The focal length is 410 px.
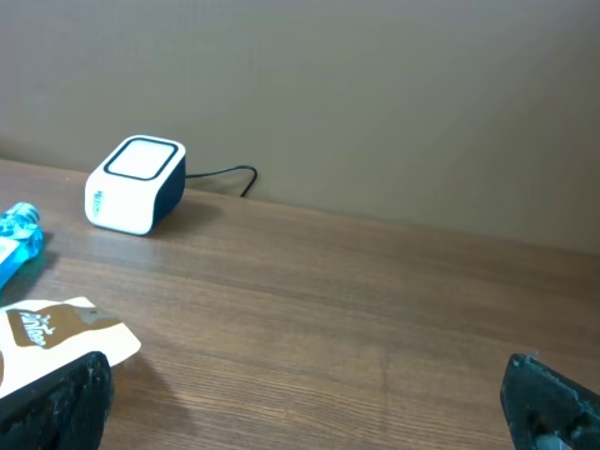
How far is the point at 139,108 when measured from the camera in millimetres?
600

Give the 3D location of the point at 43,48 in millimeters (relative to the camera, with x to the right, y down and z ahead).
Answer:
(-365, -251, 577)

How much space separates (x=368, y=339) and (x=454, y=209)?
0.32 meters

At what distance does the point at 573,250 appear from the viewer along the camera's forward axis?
625mm

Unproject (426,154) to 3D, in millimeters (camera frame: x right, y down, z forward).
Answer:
(184, -102, 584)

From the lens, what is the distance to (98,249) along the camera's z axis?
456 millimetres

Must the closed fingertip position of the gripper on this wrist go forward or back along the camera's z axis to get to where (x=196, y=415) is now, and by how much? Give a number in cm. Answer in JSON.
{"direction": "forward", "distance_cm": 18.9}

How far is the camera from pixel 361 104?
56.3cm

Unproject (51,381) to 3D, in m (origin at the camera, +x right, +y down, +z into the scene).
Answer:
(-0.046, 0.029, 0.076)

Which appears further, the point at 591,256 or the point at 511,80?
the point at 591,256

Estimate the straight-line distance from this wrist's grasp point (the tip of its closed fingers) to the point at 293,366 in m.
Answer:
0.26

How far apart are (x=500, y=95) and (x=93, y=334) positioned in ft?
1.80

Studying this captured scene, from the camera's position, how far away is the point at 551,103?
536 millimetres

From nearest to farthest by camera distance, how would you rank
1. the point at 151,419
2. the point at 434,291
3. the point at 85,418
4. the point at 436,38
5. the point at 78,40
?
the point at 85,418, the point at 151,419, the point at 434,291, the point at 436,38, the point at 78,40

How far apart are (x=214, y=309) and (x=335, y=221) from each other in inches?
10.51

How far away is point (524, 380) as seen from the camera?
85mm

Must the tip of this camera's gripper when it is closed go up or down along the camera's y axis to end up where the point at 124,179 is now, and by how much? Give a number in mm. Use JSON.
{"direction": "up", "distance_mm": 89}

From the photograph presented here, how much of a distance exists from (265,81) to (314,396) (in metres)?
0.42

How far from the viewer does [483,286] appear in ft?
1.62

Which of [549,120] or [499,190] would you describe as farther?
[499,190]

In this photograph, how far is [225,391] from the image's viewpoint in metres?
0.31

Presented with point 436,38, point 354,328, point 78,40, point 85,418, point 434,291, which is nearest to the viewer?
point 85,418

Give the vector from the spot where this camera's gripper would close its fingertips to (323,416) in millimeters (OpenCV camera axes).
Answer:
(16, 107, 202)

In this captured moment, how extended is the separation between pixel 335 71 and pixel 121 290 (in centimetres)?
38.3

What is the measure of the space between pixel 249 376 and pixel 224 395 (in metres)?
0.03

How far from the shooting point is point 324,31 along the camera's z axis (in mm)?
529

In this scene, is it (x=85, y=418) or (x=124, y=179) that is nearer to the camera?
(x=85, y=418)
